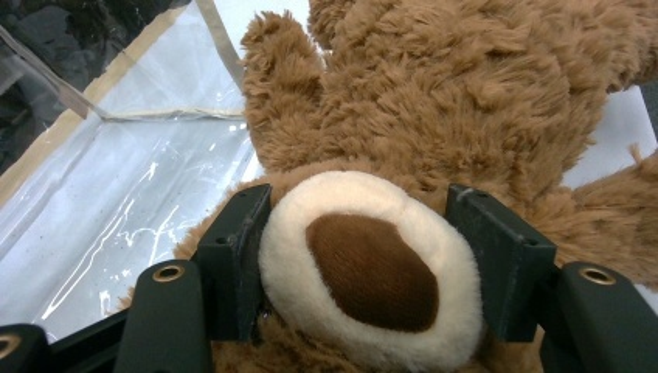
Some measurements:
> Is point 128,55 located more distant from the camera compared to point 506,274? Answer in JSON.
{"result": true}
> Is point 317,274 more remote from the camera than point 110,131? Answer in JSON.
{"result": false}
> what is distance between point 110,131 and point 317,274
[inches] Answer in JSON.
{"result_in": 13.8}
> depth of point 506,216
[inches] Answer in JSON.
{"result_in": 3.2}
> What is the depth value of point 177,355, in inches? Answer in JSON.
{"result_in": 1.9}
